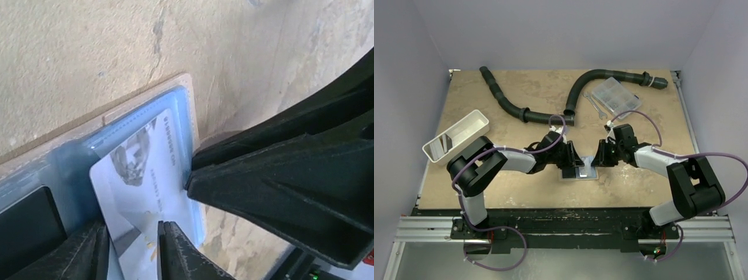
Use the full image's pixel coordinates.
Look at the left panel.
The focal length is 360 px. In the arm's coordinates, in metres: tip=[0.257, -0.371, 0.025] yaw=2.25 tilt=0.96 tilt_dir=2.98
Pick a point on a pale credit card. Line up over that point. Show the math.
Pale credit card: at (147, 178)
Going straight down, the gripper lands at: (120, 222)
Gap right in the picture ≈ 0.018 m
Gap up in the picture ≈ 0.015 m
Picture right, in the arm's axes = (cos(yaw), sin(yaw)) = (cos(2.25), sin(2.25)) = (-0.628, 0.778)
Picture up, in the arm's axes = (-sin(yaw), cos(yaw)) = (-0.778, -0.628)
Move = gap right × picture right + gap up × picture up = 0.018 × (-0.628, 0.778) + 0.015 × (-0.778, -0.628) = (-0.023, 0.005) m
Target = tip + move = (0.257, -0.371) + (-0.023, 0.005) = (0.234, -0.366) m
Length of the move = √((-0.023)² + 0.005²) = 0.024 m
Already lined up (within 0.02 m)? 0.024 ≥ 0.02, so no
